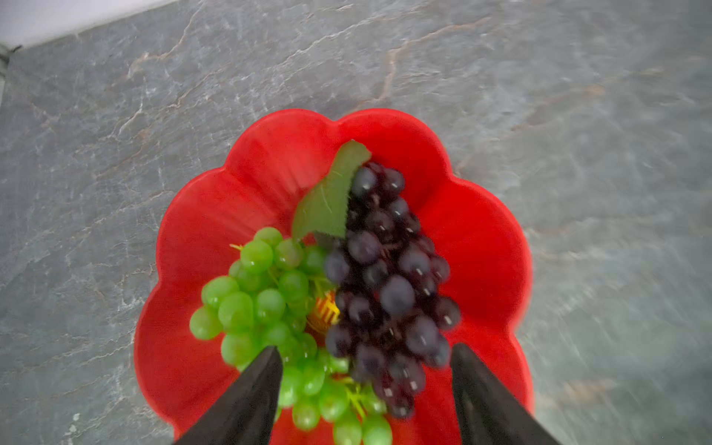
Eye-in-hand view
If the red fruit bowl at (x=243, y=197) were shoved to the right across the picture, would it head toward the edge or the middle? the middle
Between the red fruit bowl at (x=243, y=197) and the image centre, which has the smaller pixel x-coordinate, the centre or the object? the object
